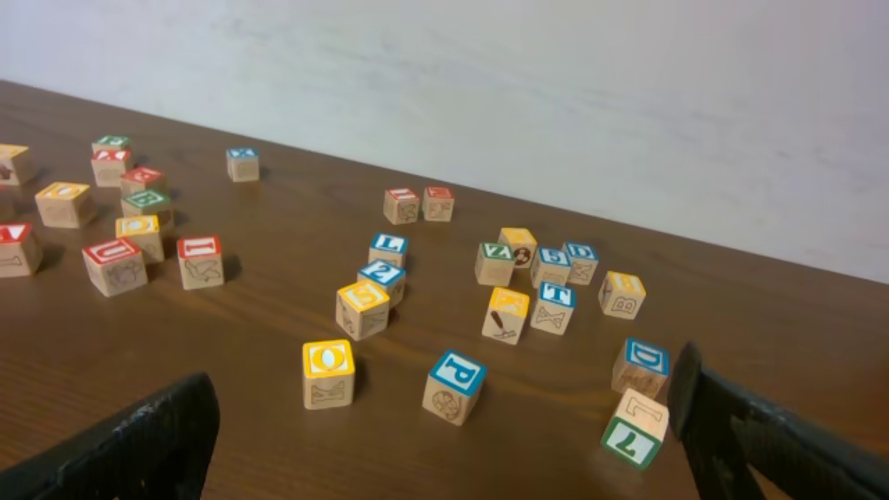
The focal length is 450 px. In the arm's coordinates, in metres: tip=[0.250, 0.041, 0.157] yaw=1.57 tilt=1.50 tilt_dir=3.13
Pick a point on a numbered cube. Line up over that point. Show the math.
Numbered cube: pixel (641, 418)
Spot straight below the gripper: below the image
Offset right in the image ~ 0.145 m
Offset up in the image ~ 0.130 m
Image right, in the arm's axes = (cos(yaw), sin(yaw)) = (cos(1.57), sin(1.57)) = (0.001, 1.000)
Image up, in the arm's axes = (-sin(yaw), cos(yaw)) = (-1.000, 0.001)
Move = offset right * image right + offset up * image up = 0.145 * (0.001, 1.000) + 0.130 * (-1.000, 0.001) = (-0.130, 0.145) m
New position = tip + move = (0.250, 0.041) + (-0.130, 0.145) = (0.120, 0.186) m
Length of the move = sqrt((-0.130)**2 + 0.145**2) = 0.195 m
Lined up before the move (within 0.02 m)? 0.195 >= 0.02, so no
